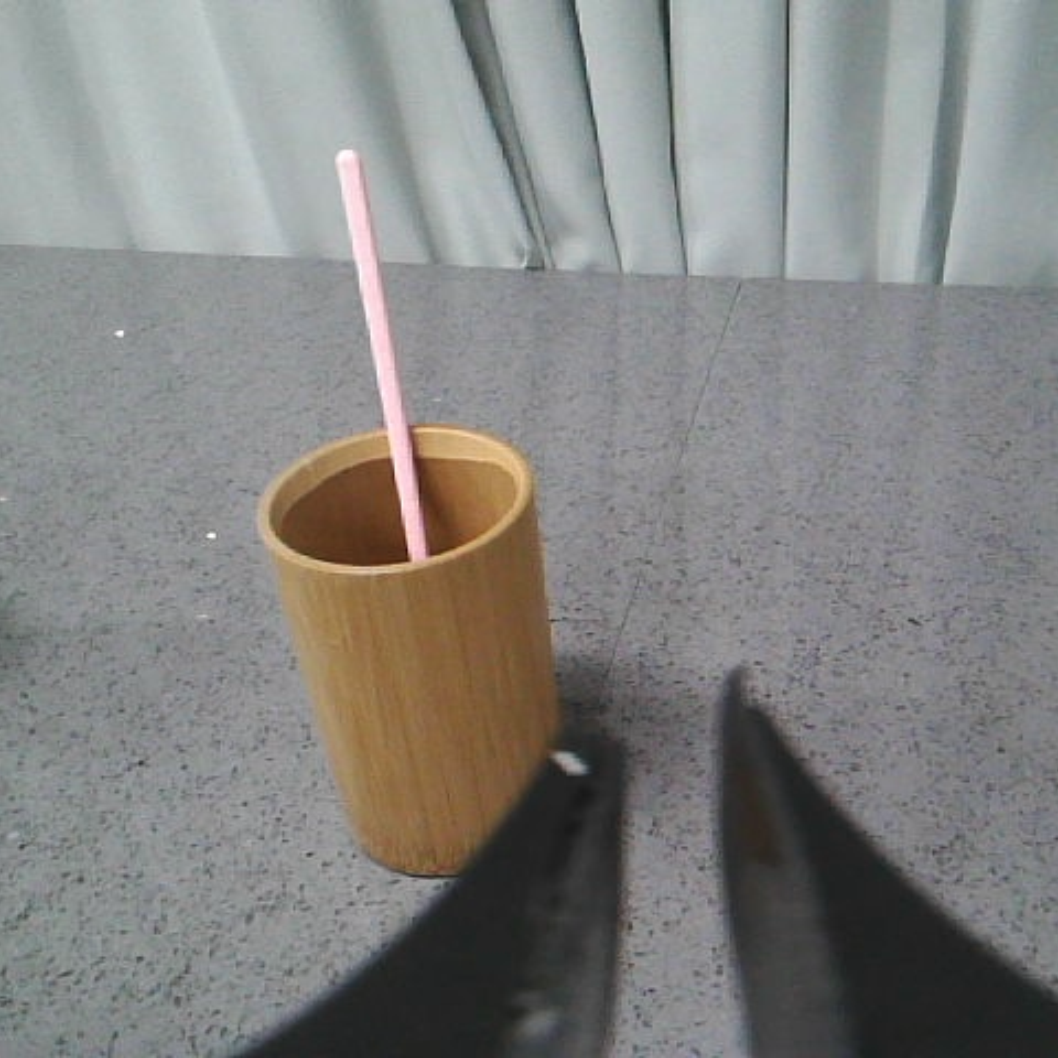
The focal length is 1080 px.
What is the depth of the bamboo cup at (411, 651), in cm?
32.7
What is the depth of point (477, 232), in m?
0.810
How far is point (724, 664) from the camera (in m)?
0.450
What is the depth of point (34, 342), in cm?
74.0
